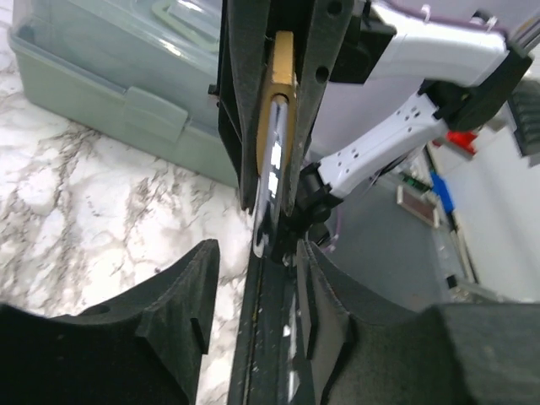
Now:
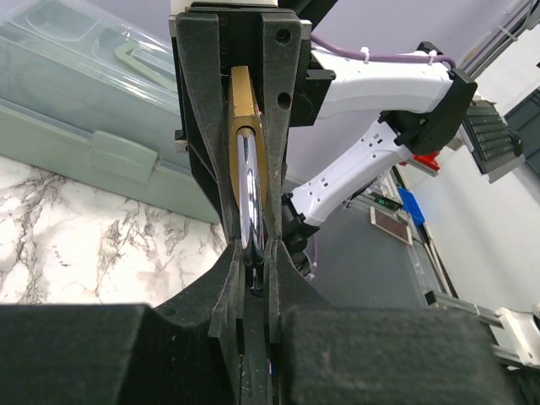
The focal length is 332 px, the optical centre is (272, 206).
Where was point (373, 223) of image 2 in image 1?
[399, 202]
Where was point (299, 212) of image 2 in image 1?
[325, 182]
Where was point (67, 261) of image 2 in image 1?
[98, 212]
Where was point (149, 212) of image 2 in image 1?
[177, 172]
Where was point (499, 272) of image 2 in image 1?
[529, 267]
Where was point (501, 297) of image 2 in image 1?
[527, 288]
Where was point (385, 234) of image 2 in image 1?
[410, 214]
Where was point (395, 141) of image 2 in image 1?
[433, 115]
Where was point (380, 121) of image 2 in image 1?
[420, 93]
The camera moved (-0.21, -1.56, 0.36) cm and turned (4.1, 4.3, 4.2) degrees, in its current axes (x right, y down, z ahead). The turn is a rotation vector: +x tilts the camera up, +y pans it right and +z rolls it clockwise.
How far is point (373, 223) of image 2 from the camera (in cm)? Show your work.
Match in image 1: (399, 202)
Lens distortion: small
Without the rotation = (399, 202) rotated by (-4.1, -4.3, -4.2) degrees = (372, 217)
Disparity in y = 217 - 223 = -6 px, too small to triangulate
Depth ≈ 94.7 cm
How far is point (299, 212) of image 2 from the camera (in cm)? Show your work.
Match in image 1: (325, 182)
Lens distortion: small
Without the rotation = (325, 182) rotated by (-4.1, -4.3, -4.2) degrees = (299, 203)
Disparity in y = 203 - 212 = -9 px, too small to triangulate
Depth ≈ 54.8 cm
